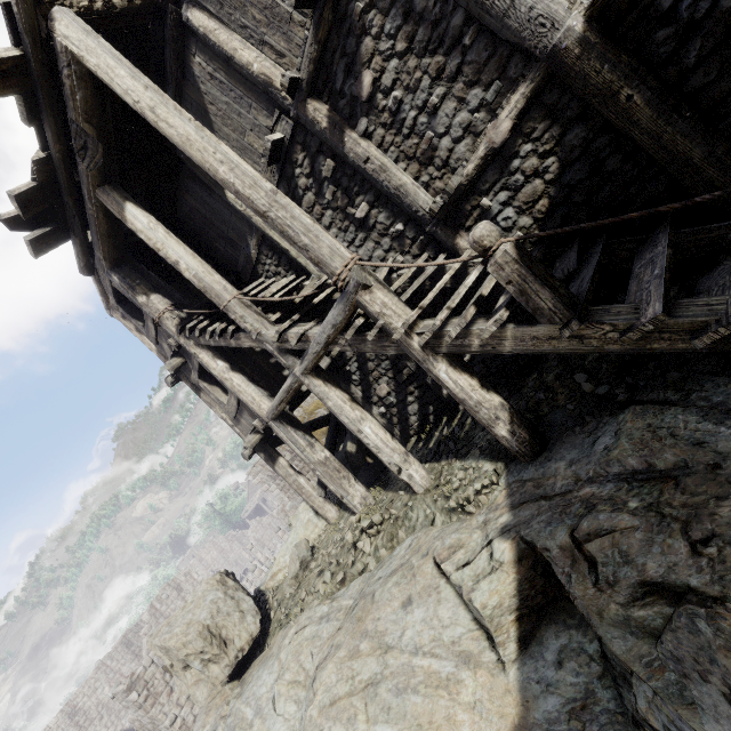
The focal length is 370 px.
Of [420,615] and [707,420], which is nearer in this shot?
[707,420]

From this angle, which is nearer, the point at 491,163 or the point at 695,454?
the point at 695,454

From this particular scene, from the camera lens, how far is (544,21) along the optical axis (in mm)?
3762

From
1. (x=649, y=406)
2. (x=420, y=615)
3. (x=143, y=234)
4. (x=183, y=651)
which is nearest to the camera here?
(x=649, y=406)

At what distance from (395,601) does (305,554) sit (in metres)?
4.77

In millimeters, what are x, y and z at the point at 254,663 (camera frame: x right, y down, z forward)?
(-2372, 6338, 7785)

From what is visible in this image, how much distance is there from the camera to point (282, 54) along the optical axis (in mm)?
5590

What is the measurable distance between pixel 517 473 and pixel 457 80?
5.00 meters

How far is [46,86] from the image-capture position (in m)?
5.23

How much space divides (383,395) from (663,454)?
6.22 meters

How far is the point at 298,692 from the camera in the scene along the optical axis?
18.7ft

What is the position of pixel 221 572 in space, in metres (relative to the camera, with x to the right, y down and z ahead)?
(-3.96, 5.69, 10.02)

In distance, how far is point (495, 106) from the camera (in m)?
4.52

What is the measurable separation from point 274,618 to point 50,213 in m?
9.73

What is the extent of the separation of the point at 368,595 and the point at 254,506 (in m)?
56.7

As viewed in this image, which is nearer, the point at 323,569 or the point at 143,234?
the point at 143,234

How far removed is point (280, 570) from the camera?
10.2 metres

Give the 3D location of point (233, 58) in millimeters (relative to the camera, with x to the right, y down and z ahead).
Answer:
(-2133, -4959, 5910)

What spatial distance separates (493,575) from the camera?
12.5ft

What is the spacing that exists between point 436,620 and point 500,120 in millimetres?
6100

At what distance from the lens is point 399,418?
9.23 m

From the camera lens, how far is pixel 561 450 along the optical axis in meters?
4.21

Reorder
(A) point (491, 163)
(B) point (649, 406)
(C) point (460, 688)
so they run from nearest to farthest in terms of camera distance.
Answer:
(B) point (649, 406) < (C) point (460, 688) < (A) point (491, 163)
